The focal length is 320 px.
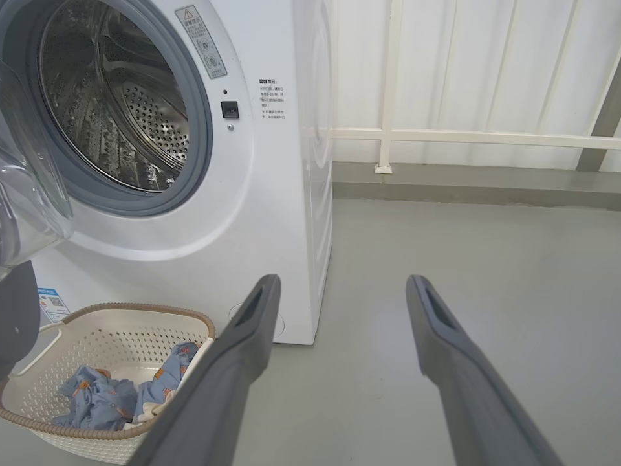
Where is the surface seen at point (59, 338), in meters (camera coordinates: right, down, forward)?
(-0.409, 0.172, 0.534)

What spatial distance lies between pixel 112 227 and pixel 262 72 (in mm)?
368

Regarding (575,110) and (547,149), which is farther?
(547,149)

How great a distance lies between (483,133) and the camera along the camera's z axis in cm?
112.2

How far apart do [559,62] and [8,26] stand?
137.3cm

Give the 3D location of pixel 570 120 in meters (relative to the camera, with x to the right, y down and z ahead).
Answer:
(0.962, -0.420, 1.111)

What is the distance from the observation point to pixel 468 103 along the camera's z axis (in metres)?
1.139

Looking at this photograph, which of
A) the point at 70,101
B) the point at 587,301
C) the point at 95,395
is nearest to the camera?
the point at 95,395

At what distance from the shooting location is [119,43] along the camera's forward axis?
2.148 ft

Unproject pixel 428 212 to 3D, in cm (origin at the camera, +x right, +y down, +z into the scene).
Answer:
(41.6, -7.2, 111.8)

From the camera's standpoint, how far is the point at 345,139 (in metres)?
1.155

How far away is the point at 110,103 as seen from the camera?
0.689m

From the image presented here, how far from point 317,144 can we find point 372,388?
0.428 metres

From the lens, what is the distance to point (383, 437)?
1.596 ft

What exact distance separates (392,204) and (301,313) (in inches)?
29.04

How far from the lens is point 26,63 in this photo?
460 millimetres

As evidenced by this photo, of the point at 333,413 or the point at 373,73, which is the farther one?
the point at 373,73

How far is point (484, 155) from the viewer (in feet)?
4.258

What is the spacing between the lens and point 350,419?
51.5 centimetres

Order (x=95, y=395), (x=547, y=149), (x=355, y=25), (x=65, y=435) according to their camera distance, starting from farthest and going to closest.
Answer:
(x=547, y=149) > (x=355, y=25) > (x=95, y=395) > (x=65, y=435)

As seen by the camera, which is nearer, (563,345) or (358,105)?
(563,345)

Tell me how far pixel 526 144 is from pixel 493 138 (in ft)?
0.425

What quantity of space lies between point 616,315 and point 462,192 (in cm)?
62.4
